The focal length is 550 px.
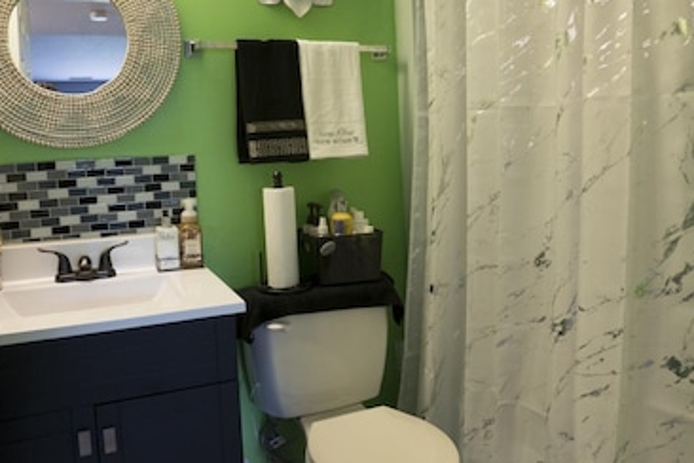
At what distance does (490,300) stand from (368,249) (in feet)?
1.38

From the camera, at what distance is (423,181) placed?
2.01 metres

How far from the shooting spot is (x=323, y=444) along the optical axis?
5.12 ft

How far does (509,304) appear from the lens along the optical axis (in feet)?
5.39

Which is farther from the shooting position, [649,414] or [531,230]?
[531,230]

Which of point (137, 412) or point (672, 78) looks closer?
point (672, 78)

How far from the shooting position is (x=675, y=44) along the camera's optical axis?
114 centimetres

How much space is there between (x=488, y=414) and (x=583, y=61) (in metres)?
1.07

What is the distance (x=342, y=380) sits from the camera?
1.83 meters

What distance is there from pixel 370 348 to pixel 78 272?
0.95 metres

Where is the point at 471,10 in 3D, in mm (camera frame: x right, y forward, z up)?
(380, 1629, 680)

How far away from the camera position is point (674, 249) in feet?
4.01

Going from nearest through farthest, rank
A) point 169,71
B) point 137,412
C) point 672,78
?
point 672,78
point 137,412
point 169,71

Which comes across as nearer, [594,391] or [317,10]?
[594,391]

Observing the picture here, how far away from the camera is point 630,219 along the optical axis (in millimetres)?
1279

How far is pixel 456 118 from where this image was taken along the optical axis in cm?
181

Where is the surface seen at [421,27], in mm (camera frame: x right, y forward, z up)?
(271, 1933, 744)

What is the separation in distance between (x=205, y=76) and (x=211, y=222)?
0.49m

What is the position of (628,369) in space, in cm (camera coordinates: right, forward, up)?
(66, 134, -31)

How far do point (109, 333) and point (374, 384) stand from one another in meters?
0.92

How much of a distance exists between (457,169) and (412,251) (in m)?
0.39

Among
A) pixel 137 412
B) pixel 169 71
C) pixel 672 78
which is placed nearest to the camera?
pixel 672 78

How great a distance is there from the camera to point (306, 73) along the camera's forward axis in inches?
72.4
